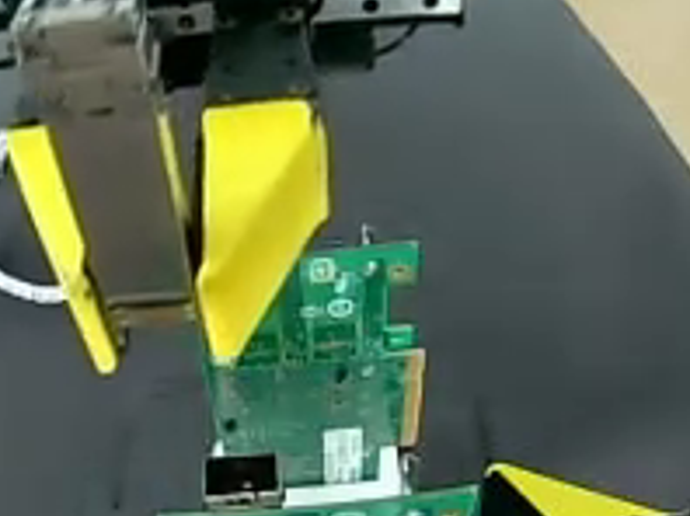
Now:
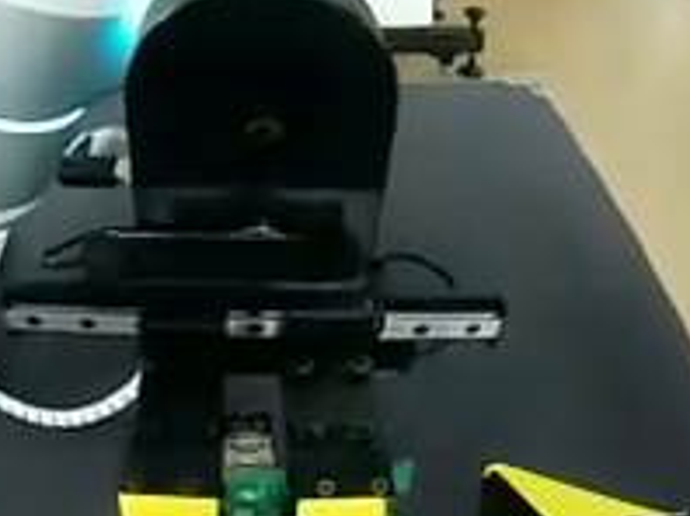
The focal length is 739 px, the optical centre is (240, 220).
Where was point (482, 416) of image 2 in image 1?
[499, 270]
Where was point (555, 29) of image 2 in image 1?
out of view
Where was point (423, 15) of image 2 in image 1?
out of view
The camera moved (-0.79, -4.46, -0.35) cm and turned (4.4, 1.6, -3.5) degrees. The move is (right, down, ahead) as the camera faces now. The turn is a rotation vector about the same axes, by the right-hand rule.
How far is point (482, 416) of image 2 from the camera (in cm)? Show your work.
In image 1: (499, 270)
Lens distortion: too large to triangulate
Depth by eye: about 38.2 cm
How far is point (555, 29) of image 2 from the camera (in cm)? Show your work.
In image 1: out of view, so can't triangulate
Depth by eye: about 277.2 cm
